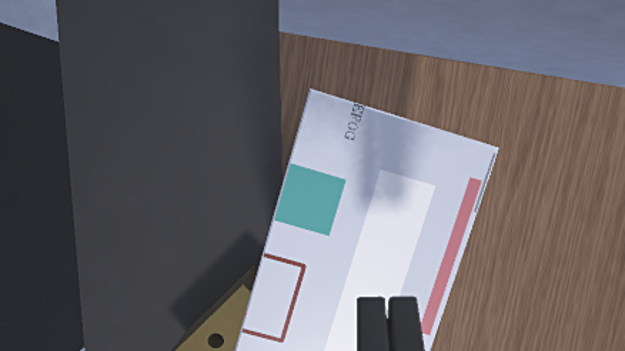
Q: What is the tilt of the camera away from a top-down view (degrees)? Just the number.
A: 7
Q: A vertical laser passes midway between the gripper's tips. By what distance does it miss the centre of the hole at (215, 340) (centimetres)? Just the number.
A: 18
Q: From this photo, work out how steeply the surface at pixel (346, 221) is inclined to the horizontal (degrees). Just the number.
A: 0
